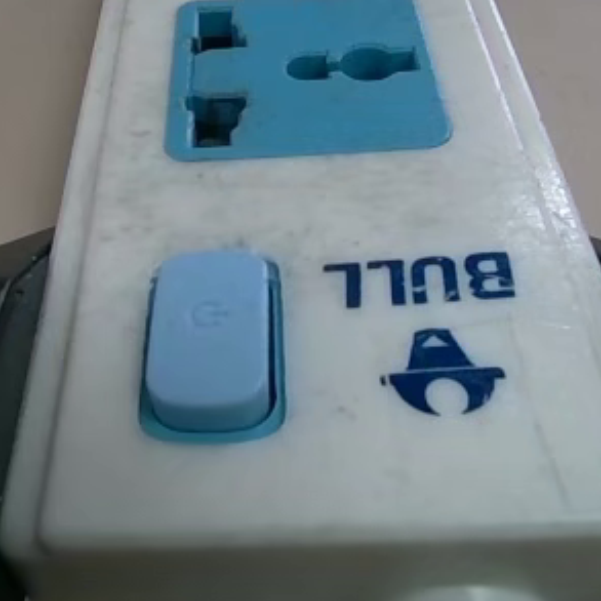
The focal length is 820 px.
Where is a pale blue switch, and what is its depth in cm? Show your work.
Position in the image: (210, 343)
Endpoints: (148, 341), (271, 341)
Span in pixels = 271 - 148 = 123 px
Real span ~ 1.1 cm
Depth = focal length * real span / span in pixels = 820 * 1.1 / 123 = 7.3 cm
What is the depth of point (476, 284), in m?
0.076
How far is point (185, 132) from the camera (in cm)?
9.6
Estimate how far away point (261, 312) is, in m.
0.072
